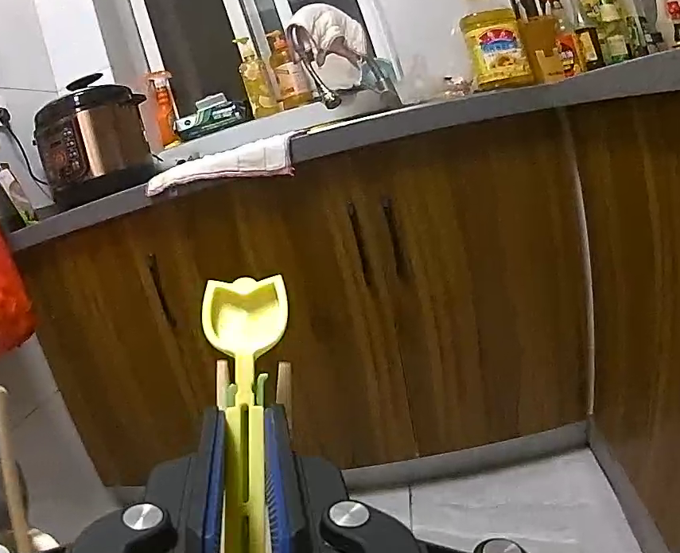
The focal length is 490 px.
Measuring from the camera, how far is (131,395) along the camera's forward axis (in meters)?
1.011

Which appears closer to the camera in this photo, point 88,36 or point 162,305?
point 162,305

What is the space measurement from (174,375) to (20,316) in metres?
0.359

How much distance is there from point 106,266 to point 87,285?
6.7 centimetres

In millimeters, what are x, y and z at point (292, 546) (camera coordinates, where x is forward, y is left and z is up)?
(72, 6, -44)

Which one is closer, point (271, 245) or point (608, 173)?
point (608, 173)

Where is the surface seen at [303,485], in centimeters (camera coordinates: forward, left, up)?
(8.9, 0.6, -4.1)

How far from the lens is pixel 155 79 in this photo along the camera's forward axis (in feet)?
4.748

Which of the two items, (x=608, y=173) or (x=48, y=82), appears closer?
(x=608, y=173)

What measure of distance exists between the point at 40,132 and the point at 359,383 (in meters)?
0.914

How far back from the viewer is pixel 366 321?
3.074 ft

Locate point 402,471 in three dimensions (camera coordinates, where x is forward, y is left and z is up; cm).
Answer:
(103.9, -15.5, -43.1)

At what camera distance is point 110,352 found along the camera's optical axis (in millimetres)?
983

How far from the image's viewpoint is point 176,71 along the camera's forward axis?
148.4 cm

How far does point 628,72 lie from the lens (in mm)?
503

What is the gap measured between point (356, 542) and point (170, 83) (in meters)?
1.676

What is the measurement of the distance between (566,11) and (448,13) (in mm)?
381

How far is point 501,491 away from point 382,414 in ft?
1.090

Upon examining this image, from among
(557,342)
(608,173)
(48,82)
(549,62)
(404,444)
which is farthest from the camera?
(48,82)

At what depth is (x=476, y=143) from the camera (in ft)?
2.761

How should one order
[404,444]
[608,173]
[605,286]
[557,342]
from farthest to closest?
[404,444] → [557,342] → [605,286] → [608,173]

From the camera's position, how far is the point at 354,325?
0.940m

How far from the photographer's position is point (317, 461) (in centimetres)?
9.9
